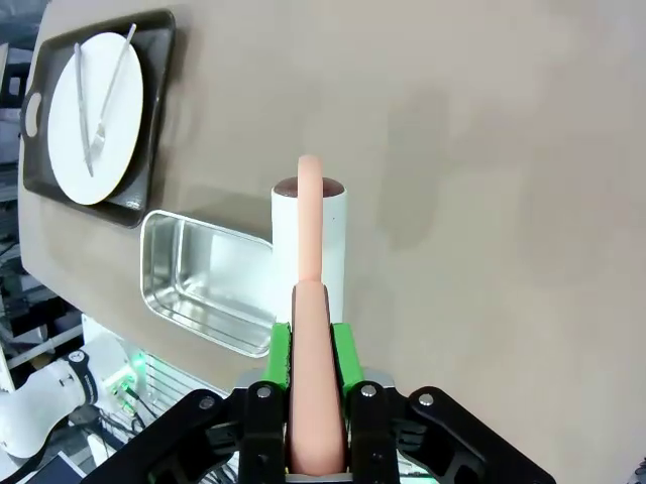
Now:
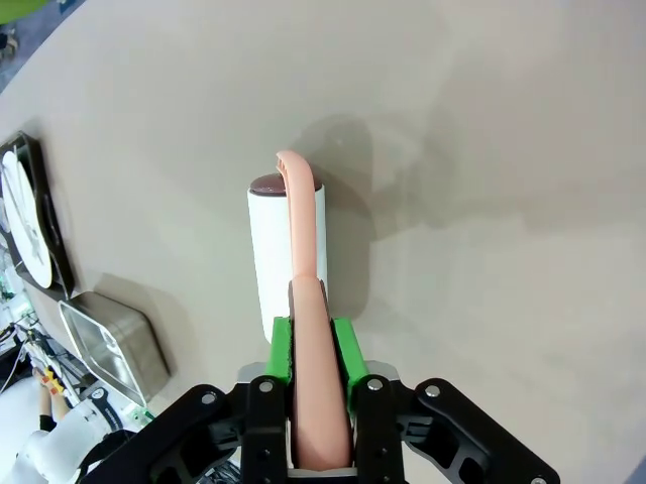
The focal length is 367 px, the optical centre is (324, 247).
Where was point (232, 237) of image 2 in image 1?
[480, 172]
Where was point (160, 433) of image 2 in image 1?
on the gripper
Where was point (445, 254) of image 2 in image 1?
[627, 214]
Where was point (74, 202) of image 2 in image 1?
[220, 103]
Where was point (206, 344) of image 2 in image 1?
[381, 278]
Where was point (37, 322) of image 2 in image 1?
out of view
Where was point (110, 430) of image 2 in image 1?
[84, 401]
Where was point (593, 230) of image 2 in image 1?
out of view
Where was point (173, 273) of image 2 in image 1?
[377, 197]
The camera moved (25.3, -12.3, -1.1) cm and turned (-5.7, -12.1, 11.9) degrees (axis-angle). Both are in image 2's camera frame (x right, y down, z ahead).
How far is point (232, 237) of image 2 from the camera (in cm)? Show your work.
Match in image 1: (480, 172)
Lens distortion: too large to triangulate
Depth ≈ 27.6 cm
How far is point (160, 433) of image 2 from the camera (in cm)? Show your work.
Match in image 1: it moves with the camera, so can't triangulate
Depth ≈ 9.0 cm
